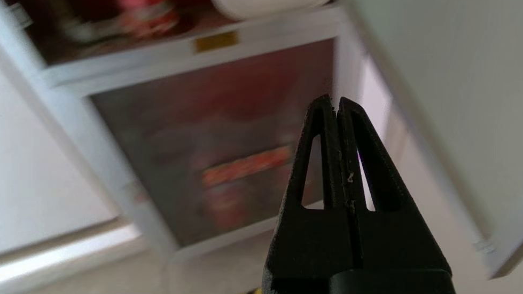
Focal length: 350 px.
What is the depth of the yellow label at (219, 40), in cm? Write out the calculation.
Physical size ≈ 8.7 cm
Edge pixels: (195, 46), (237, 37)
Apparent size = √((237 − 195)² + (46 − 37)²) = 43 px
Depth = focal length × physical size / apparent size = 350 × 8.7 / 43 = 70.8 cm
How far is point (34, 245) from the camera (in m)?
1.199
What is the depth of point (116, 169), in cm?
84.0
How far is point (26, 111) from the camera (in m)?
0.894
